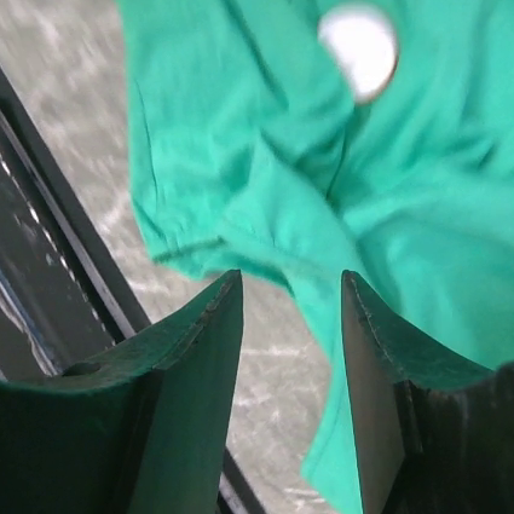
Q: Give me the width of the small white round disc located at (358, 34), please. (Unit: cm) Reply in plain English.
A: The true width of the small white round disc located at (358, 34) is 3.1 cm.
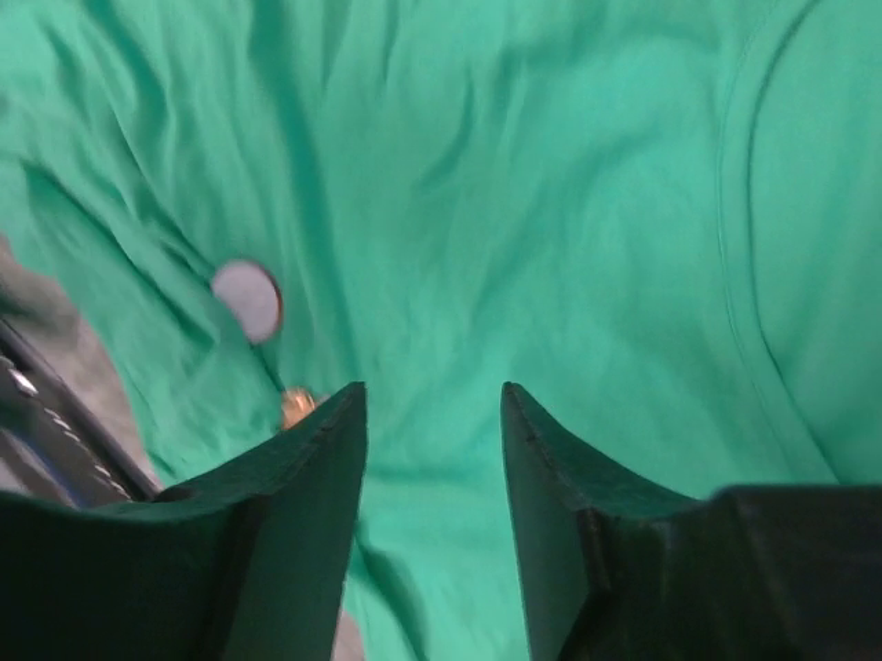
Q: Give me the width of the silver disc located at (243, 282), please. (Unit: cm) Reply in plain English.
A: The true width of the silver disc located at (243, 282) is 4.3 cm.
